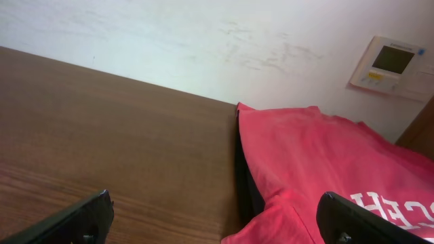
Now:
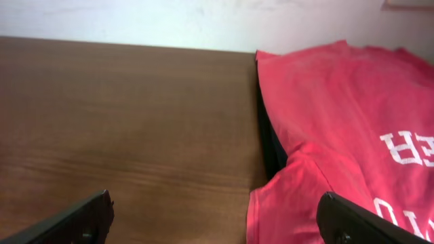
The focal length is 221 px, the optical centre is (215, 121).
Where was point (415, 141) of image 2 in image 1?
[382, 203]
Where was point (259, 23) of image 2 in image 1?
[243, 79]
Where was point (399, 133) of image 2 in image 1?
[368, 193]
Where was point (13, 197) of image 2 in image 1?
out of view
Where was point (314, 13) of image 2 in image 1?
[292, 80]
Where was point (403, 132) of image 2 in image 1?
[371, 193]
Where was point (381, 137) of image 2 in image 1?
[352, 196]
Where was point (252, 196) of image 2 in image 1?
[224, 243]
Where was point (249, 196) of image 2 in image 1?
[219, 243]
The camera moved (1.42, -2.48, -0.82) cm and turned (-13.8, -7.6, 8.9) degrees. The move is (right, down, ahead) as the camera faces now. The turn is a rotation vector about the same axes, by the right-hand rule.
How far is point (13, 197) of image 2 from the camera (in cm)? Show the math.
Match in image 1: out of view, so can't triangulate
Estimated depth ≈ 28.0 cm
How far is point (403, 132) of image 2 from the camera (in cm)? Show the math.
Match in image 1: (371, 193)
Lens distortion: small
Without the rotation = (371, 193) rotated by (13.8, 7.6, -8.9) degrees = (419, 114)
Parallax in y = 114 - 132 = -18 px
Pixels from centre = 114 - 121 = -7 px
Depth = (focal length × move down - pixels from centre × move ahead) / parallax = (221 × (-2.48) - (-7) × (-0.82)) / (-18) = (-548.08 - 5.74) / (-18) = -553.82 / (-18) = 30.8 cm
